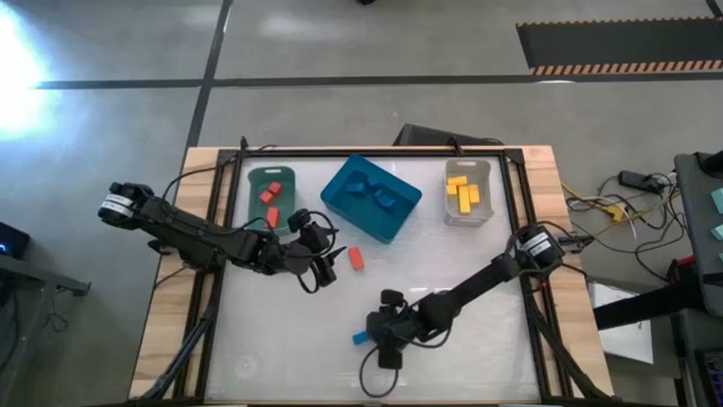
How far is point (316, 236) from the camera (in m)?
0.768
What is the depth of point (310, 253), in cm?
78.0
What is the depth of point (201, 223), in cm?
70.5
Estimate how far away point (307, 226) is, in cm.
77.9
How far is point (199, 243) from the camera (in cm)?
89.9
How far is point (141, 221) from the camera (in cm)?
67.8
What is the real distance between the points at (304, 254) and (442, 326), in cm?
31.3
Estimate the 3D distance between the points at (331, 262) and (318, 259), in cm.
3.3
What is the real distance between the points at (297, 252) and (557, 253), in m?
0.490
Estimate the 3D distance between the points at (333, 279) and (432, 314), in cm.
22.4
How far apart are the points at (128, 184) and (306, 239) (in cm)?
36.9
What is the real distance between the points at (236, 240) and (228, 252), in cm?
2.9
